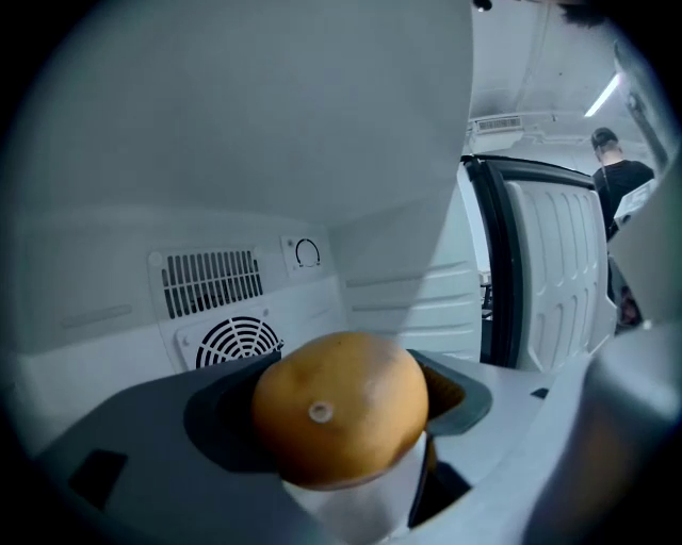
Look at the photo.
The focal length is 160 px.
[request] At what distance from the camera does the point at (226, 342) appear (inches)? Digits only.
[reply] 4.3
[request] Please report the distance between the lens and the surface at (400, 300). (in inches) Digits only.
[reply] 8.5
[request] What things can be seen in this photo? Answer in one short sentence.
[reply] There is a rounded orange-brown object in a gripper, a pale compartment with vents, an open door, a person and a ceiling light.
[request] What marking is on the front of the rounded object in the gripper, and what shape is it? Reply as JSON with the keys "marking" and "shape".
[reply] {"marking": "small pale spot", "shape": "round"}
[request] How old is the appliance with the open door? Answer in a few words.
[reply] Can't tell from the photo.
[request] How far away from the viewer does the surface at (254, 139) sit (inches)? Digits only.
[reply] 2.4
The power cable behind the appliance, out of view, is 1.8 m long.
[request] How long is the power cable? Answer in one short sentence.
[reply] The power cable is 1.8 m long.
